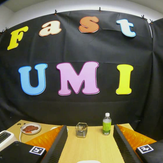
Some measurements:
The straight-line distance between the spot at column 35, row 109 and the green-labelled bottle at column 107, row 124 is 0.68 meters.
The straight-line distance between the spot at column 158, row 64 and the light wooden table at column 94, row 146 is 1.02 meters.
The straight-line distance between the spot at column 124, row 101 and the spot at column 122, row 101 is 0.02 meters.
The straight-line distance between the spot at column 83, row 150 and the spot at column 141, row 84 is 0.80 meters.
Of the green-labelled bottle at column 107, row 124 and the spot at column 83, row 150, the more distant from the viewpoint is the green-labelled bottle at column 107, row 124.
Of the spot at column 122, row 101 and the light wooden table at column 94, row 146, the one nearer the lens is the light wooden table at column 94, row 146.
